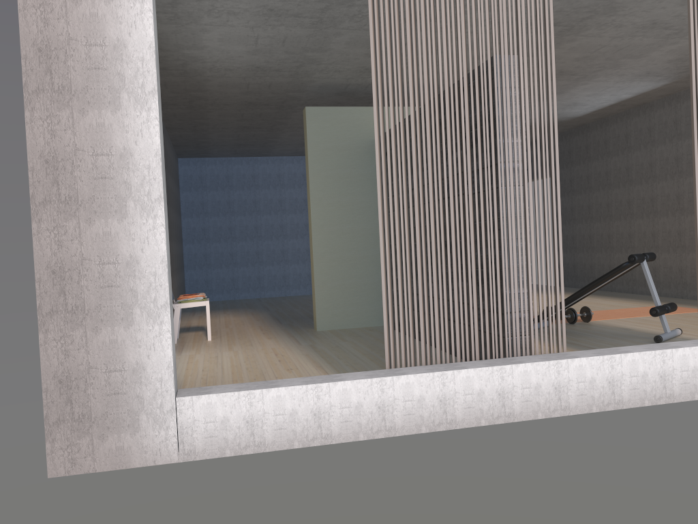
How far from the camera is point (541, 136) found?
3.51 m

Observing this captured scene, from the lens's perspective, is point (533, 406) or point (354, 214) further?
point (354, 214)

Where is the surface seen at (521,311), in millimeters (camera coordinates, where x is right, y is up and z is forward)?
(995, -285, 3482)

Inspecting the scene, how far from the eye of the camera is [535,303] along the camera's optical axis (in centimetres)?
350

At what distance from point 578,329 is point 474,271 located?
10.2 ft

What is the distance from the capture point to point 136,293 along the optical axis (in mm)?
2821

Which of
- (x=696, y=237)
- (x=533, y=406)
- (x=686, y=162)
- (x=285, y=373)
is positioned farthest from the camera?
(x=686, y=162)

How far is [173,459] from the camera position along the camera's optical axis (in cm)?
287

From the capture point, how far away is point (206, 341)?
21.1 ft

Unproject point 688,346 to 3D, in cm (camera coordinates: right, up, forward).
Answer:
(197, -49, 351)

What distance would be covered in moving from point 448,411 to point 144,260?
5.62ft

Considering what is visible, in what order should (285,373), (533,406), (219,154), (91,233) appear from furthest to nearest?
(219,154) → (285,373) → (533,406) → (91,233)

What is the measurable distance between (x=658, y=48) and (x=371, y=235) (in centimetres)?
351

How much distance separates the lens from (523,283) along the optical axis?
4.04 metres

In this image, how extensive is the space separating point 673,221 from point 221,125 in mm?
6463

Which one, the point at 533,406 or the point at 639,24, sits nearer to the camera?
the point at 533,406

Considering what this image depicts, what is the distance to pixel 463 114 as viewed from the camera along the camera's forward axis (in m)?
3.38

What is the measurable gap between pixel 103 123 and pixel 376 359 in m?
2.93

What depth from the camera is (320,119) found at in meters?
6.78

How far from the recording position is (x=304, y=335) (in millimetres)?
6529

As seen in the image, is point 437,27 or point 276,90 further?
point 276,90

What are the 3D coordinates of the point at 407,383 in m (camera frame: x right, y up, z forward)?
(0.30, -0.63, 3.12)

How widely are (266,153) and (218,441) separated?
906 centimetres
